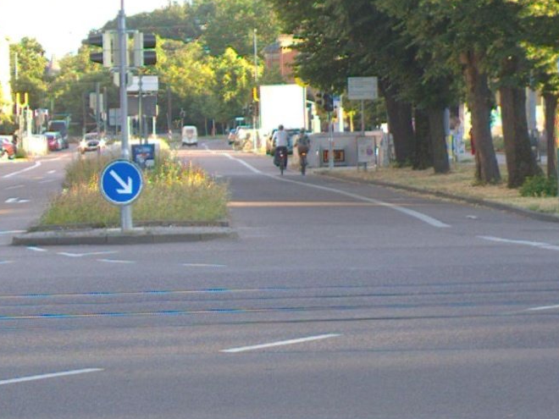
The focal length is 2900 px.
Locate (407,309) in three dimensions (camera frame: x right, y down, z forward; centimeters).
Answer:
(105, 81, 2388)

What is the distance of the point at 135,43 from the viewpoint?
151 feet

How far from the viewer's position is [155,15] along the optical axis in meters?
46.2

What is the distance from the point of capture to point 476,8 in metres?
60.4

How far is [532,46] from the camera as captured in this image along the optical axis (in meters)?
63.0

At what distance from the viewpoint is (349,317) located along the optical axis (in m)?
22.9

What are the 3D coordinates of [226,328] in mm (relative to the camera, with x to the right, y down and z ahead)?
(-401, 898, 22106)

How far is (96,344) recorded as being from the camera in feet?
67.6

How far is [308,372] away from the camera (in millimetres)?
18392

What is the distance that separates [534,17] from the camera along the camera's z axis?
61.0 m

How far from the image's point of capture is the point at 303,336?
21.0 metres
